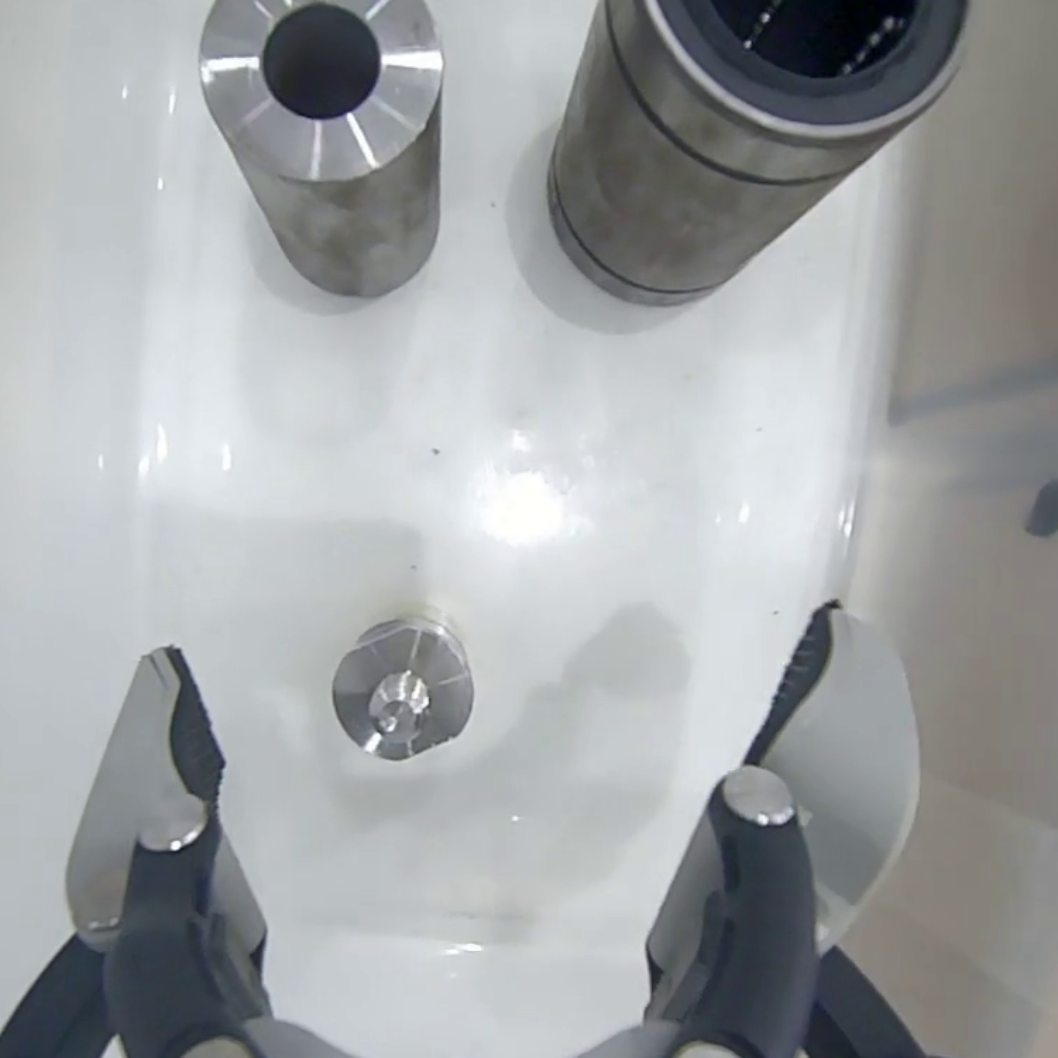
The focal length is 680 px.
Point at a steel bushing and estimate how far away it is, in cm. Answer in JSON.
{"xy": [325, 175], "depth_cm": 10.3}
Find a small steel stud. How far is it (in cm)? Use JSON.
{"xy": [402, 708], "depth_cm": 12.3}
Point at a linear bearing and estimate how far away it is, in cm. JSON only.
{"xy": [759, 98], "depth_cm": 8.6}
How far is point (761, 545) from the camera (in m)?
0.167
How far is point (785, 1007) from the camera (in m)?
0.066
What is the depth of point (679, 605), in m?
0.168
